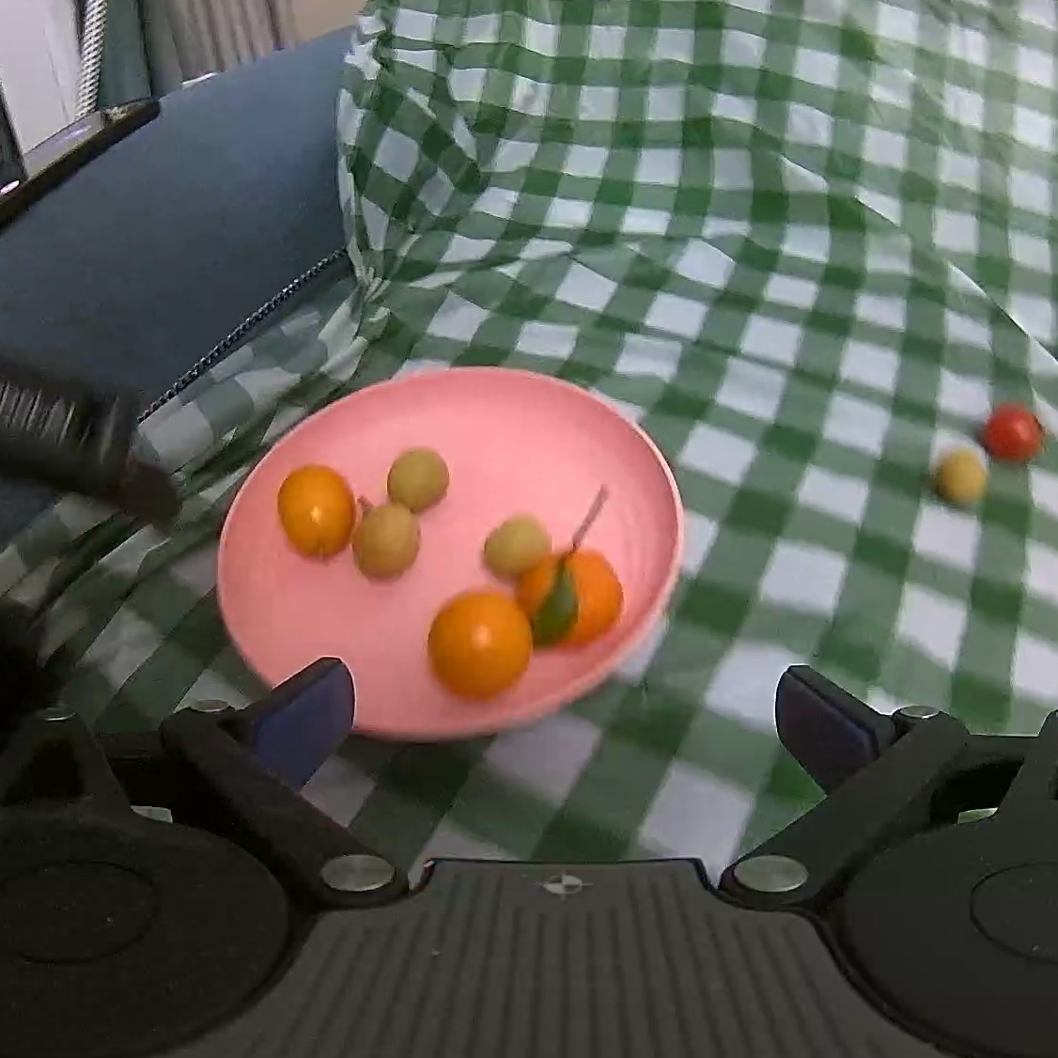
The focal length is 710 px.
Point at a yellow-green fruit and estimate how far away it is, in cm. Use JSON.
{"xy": [419, 474], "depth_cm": 30.4}
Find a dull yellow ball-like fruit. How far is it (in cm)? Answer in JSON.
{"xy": [518, 542], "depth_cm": 27.9}
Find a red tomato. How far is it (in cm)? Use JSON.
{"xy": [1014, 437], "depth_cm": 31.7}
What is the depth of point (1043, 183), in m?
0.403
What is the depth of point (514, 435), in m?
0.337
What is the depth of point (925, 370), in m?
0.372
